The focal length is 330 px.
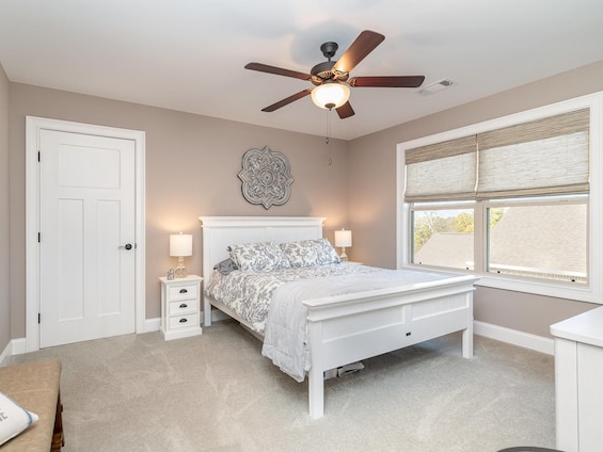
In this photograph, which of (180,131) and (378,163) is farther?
(378,163)

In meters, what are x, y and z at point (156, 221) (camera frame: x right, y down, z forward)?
(-1.67, -0.06, 3.71)

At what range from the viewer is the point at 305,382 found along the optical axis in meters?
2.51

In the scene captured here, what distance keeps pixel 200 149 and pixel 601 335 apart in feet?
12.6

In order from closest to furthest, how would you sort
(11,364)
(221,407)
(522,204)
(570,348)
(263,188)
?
(570,348), (221,407), (11,364), (522,204), (263,188)

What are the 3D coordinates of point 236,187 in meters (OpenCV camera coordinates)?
(-0.86, -0.51, 4.28)

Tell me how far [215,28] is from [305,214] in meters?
2.97

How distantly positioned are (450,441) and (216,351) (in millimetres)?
2057

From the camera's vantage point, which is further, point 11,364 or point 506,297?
point 506,297

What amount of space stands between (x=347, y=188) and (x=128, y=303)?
11.5 ft

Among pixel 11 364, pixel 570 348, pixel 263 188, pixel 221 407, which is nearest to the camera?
pixel 570 348

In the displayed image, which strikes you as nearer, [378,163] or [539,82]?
[539,82]

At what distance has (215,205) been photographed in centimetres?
411

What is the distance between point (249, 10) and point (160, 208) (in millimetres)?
2403

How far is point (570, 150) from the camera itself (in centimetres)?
305

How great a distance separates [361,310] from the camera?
2.29 m

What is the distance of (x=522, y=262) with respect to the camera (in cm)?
346

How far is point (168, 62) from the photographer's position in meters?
2.71

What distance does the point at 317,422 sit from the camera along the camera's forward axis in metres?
2.02

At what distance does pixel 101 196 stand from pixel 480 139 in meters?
4.12

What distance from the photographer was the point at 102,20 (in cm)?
214

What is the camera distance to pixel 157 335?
138 inches

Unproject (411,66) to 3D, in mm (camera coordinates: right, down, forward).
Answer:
(931, -1362, 2862)
